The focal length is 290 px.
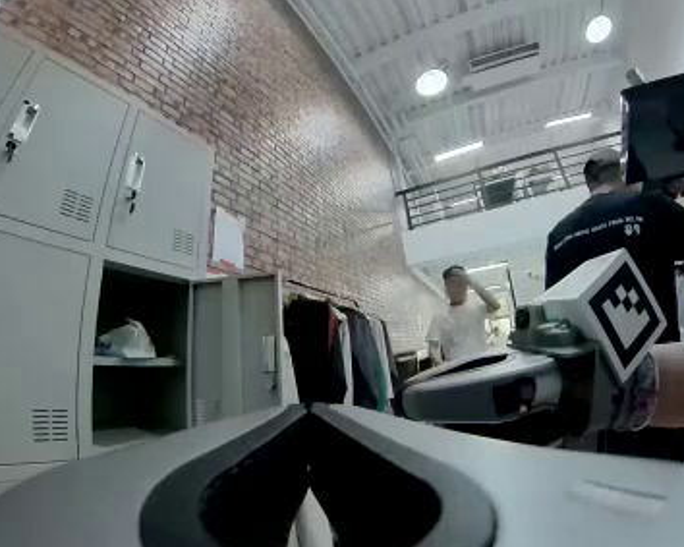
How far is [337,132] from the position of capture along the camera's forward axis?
3.362 metres

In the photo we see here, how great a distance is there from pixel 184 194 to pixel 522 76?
6211mm

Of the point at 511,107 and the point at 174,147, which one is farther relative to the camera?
the point at 511,107

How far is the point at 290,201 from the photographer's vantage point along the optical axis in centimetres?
211.0

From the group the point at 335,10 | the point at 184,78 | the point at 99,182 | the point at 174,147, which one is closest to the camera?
the point at 99,182

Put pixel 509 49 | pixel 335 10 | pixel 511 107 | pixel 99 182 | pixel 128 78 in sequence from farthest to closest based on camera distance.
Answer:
pixel 511 107 → pixel 509 49 → pixel 335 10 → pixel 128 78 → pixel 99 182

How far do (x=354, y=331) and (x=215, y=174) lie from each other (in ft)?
3.749

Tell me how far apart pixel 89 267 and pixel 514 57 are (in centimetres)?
626.8

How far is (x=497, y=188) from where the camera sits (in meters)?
5.019

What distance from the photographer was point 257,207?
1.736 meters

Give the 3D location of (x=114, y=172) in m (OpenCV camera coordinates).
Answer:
(-0.539, -0.246, 0.553)

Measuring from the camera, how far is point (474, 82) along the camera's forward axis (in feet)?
15.258

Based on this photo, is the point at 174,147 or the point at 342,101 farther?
the point at 342,101

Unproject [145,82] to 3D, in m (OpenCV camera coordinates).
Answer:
(-0.917, -0.939, 1.059)

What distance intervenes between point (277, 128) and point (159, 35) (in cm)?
110.3

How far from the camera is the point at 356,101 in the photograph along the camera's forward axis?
4696 mm

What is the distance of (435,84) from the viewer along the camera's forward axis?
418.0 centimetres

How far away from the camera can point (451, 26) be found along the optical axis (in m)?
3.701

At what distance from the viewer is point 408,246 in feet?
16.933

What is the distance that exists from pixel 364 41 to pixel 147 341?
5.287m

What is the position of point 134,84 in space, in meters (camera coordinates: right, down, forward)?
(-0.935, -0.894, 0.999)

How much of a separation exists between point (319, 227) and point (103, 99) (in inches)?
77.58
